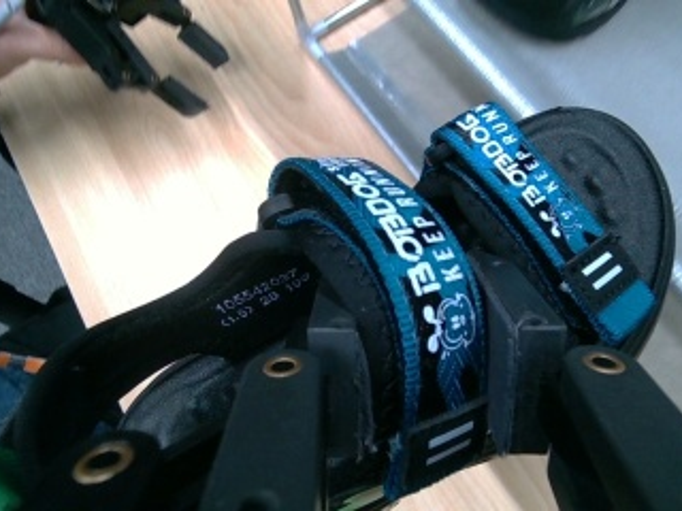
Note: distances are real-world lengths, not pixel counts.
1. Could you work out the distance between the spot at (666, 343) and the spot at (599, 73)?
Approximately 0.232 meters.
2. Please report the distance between the lens and the spot at (440, 288).
I'd say 0.073 meters.
3. is the spot at (599, 73) further away than 0.2 meters from cam
Yes.
4. What is the distance between the spot at (680, 199) and the spot at (440, 288), measured point to point?
It's about 0.371 meters.
5. Depth reading at the spot at (666, 343)?
That's 0.316 meters.
6. Work out how far the spot at (651, 348) is from the camera's viewpoint.
I'd say 0.317 meters.
7. Depth-wise, which is further back, the spot at (680, 199) or the spot at (337, 354)?
The spot at (680, 199), by depth.
